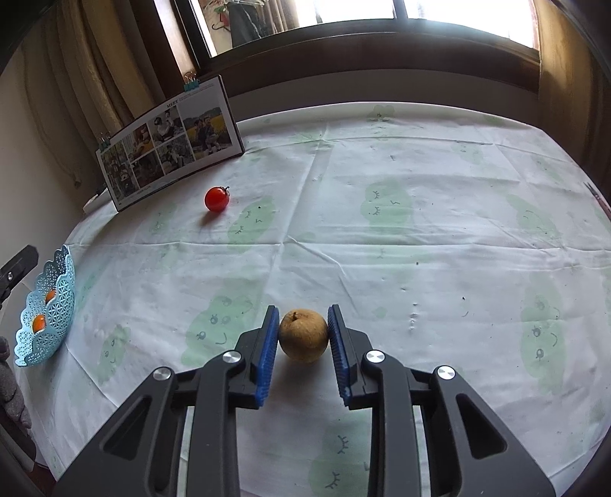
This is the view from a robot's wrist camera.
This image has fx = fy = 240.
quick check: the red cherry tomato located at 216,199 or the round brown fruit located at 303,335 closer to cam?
The round brown fruit.
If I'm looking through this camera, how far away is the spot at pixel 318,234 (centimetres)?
18.4 centimetres.
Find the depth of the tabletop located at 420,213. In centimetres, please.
17.3 centimetres.
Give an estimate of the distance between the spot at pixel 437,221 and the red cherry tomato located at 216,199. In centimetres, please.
21.3 centimetres.
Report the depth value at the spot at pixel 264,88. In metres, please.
0.579 metres.
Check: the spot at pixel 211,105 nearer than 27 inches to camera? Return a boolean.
True
